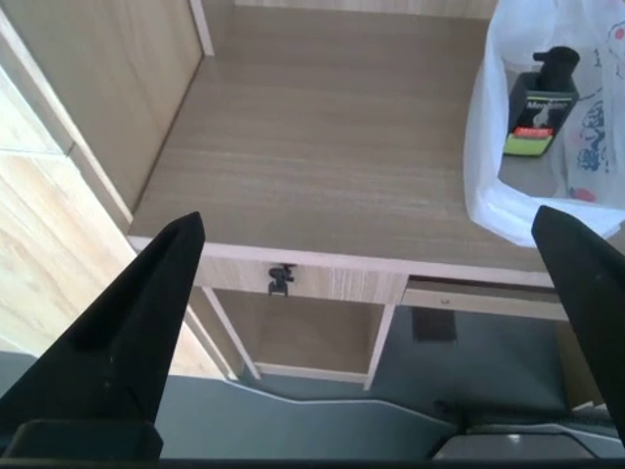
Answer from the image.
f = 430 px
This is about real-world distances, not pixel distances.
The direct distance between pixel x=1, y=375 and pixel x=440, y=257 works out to 1203 mm.
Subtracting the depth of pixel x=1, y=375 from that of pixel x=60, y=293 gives -460 mm.
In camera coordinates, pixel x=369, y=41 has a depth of 650 mm.
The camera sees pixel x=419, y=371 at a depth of 1044 mm.
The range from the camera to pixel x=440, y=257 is 436 mm.
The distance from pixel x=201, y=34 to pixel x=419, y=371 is 867 mm.
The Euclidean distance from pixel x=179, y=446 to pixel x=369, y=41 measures 930 mm.
